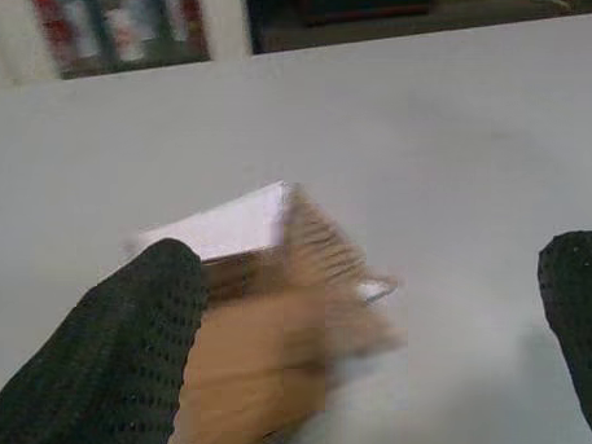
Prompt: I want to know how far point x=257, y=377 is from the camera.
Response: 16 cm.

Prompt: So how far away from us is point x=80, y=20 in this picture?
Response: 84 cm.

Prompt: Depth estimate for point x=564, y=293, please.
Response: 9 cm.

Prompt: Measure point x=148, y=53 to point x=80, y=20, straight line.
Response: 11 cm.

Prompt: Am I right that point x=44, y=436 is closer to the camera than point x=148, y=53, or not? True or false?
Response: True.

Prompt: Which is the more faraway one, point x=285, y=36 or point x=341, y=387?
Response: Point x=285, y=36.

